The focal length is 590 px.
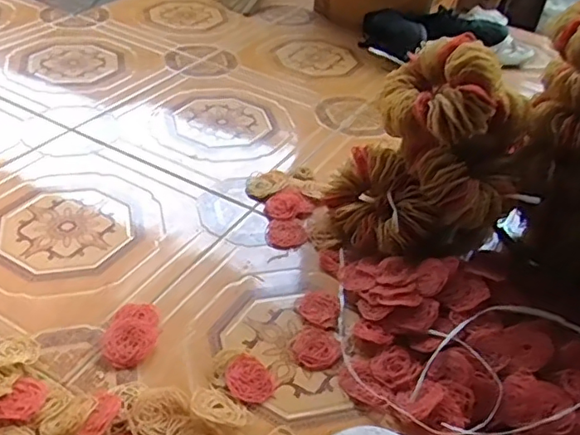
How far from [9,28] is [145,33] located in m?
0.327

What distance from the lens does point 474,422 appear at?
64.6cm

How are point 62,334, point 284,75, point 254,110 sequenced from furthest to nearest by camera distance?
point 284,75
point 254,110
point 62,334

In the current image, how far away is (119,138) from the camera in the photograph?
1.085 m

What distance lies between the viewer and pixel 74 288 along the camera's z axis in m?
0.786

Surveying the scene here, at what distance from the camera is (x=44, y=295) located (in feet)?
2.534

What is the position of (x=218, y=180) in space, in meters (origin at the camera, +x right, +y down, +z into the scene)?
(-0.123, -0.064, 1.006)

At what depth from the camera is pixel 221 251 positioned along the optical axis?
0.860 m

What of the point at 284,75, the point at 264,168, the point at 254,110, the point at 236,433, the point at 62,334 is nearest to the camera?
the point at 236,433

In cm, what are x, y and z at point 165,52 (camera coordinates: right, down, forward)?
(-29.7, -39.3, 139.5)

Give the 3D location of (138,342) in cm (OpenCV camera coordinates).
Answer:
(-18.5, 15.2, 71.1)

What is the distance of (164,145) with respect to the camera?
1083 mm

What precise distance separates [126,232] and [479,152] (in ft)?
1.742

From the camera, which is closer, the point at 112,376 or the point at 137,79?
the point at 112,376

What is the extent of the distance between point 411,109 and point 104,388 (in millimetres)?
515

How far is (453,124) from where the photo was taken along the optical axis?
758 mm

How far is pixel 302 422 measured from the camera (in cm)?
65.7

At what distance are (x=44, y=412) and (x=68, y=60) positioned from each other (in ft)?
3.037

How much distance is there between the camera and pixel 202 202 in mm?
959

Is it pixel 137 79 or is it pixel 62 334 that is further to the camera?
pixel 137 79

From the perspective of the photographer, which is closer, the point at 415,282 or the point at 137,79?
the point at 415,282

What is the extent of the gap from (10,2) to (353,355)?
138.6 cm

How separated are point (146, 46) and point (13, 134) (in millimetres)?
448
